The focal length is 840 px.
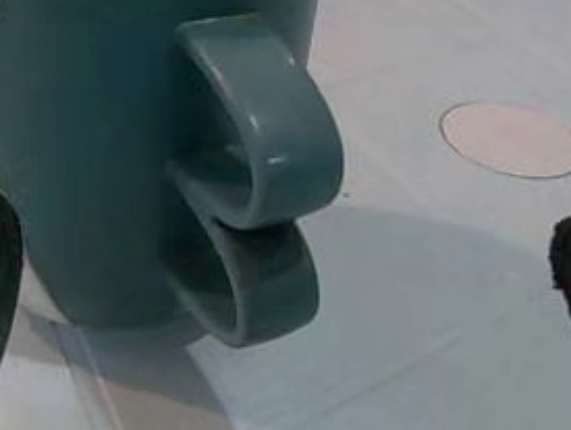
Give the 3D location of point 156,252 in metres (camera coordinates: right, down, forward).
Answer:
(-0.025, 0.007, 0.158)

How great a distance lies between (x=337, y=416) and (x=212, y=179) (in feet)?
0.203

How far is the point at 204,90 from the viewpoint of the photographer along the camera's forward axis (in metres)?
0.138

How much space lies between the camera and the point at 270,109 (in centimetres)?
12.4

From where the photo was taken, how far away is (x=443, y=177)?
0.249 m

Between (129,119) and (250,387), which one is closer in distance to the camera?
(129,119)

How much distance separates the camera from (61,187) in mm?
146

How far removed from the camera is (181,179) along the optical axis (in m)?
0.143

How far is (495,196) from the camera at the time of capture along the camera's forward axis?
0.799 ft

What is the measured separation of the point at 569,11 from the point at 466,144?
13.5 centimetres

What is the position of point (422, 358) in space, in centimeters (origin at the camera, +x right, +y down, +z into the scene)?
(3.0, 3.1, 18.8)

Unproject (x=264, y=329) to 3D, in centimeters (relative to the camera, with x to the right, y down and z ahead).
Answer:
(-0.4, 1.9, 14.0)

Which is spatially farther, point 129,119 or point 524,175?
point 524,175

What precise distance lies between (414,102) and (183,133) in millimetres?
154

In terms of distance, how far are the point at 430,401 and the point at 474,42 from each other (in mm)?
186

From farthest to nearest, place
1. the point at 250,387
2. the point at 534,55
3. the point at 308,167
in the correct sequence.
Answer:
the point at 534,55, the point at 250,387, the point at 308,167

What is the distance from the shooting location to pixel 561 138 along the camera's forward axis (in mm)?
273

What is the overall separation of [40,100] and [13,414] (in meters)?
0.064

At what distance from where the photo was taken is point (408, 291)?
0.671ft

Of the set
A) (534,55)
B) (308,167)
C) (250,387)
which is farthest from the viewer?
(534,55)

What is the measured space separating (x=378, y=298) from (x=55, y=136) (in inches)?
3.67

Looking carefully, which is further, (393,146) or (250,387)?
(393,146)

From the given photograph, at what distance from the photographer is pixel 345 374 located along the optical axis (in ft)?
0.595
